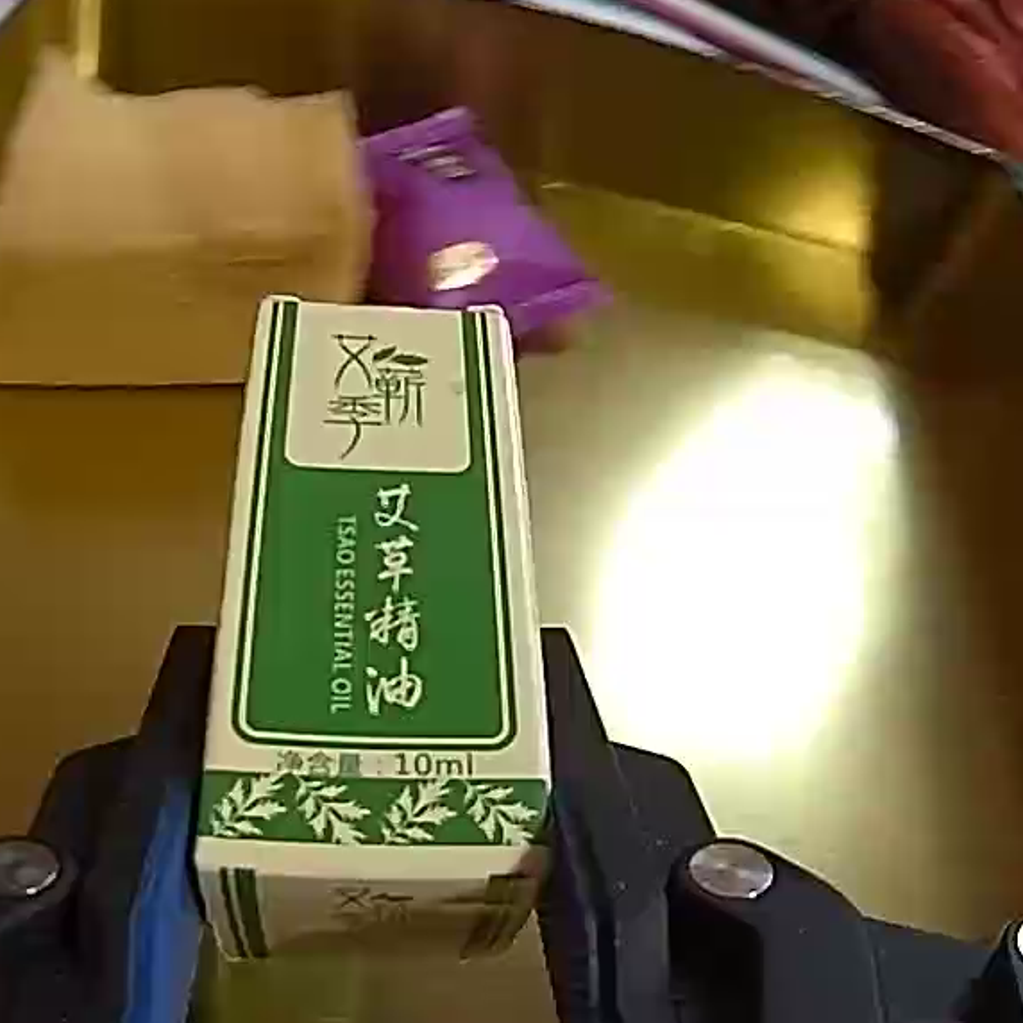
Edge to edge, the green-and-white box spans 0.030 metres.
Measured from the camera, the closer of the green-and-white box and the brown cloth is the green-and-white box.
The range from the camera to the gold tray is 0.257 metres.
